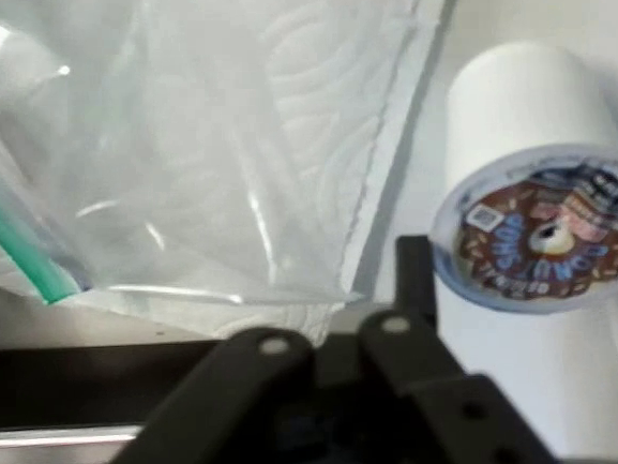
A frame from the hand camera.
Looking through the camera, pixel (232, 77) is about 0.206 m away.
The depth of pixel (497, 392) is 0.099 m.
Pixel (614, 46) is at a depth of 0.191 m.
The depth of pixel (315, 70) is 0.202 m.
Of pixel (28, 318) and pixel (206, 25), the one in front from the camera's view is pixel (206, 25).
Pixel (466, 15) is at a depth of 0.191 m.
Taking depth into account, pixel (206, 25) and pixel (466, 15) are 0.065 m apart.
